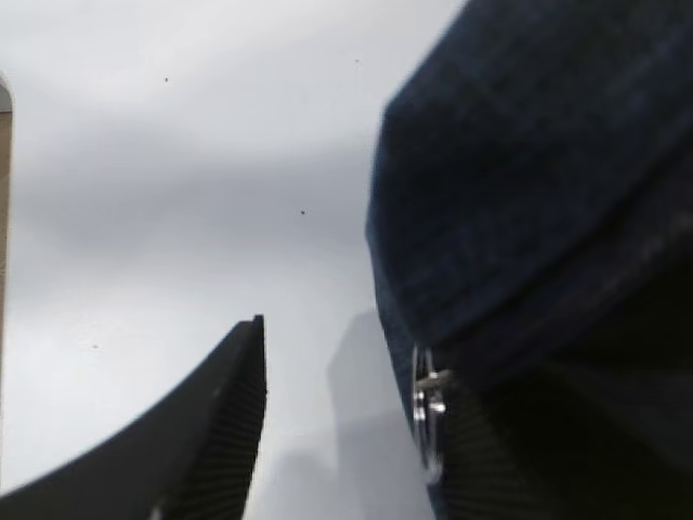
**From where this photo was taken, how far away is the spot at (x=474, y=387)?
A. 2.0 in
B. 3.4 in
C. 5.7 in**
B

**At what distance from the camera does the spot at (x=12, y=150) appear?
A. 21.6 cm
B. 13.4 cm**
A

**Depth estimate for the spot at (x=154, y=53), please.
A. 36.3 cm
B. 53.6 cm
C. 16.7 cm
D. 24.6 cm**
D

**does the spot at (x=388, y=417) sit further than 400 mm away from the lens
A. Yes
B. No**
B

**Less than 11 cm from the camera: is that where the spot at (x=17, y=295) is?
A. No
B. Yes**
A

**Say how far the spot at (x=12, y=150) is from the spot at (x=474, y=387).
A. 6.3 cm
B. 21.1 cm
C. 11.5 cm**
B

